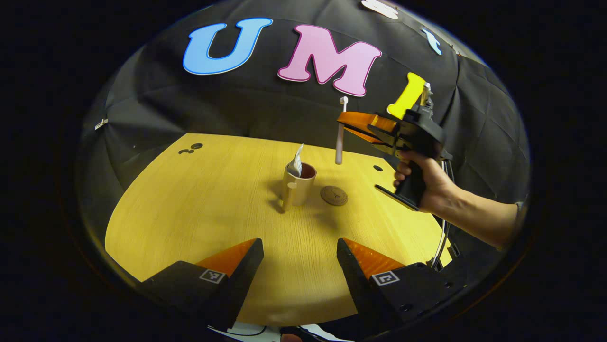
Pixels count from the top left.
Report the depth value at the spot at [302, 245]. Roughly is fine.
~290 millimetres

Calculate the distance from the desktop at [199, 209] to the coaster at [334, 195]. Roughly is fine.
~375 millimetres

Could you estimate how far the desktop at [199, 209] is from the camera? Roughly is fine.
~280 millimetres

From where the camera stands, is the toothpaste at [297, 164] or the coaster at [334, 195] closer?
The toothpaste

Estimate how far from the lens the spot at [370, 72] is. Roughly is fine.
~417 millimetres

I want to know how far the spot at [344, 261] is from the camera. Roughly is fine.
~111 millimetres

Find the distance between the spot at [259, 85] and the camera. Roughly is fine.
~443 millimetres

camera-to-spot at [256, 90] minus camera-to-spot at [289, 207]? Roughly is fine.
~113 millimetres

